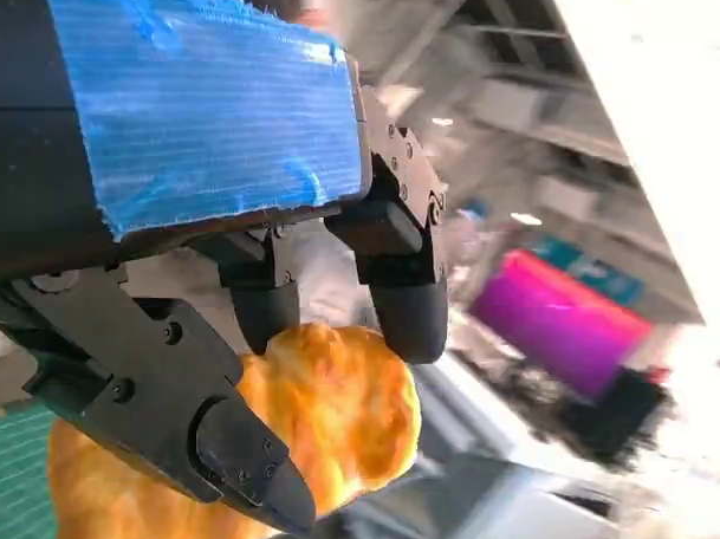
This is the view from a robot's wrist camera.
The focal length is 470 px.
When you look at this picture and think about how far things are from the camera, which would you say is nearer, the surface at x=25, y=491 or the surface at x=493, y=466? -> The surface at x=25, y=491.
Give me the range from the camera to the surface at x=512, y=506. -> Approx. 109.6 centimetres.
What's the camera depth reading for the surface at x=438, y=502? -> Approx. 117.1 centimetres.
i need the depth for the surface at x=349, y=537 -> Approx. 140.1 centimetres.
